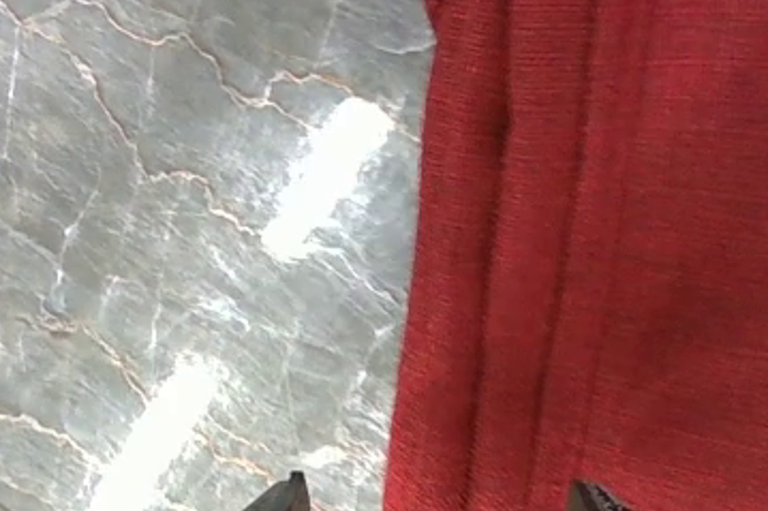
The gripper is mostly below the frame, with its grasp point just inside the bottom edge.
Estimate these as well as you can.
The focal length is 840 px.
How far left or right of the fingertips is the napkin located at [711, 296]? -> right 4.7 cm
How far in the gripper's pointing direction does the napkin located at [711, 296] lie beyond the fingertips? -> 2.2 cm
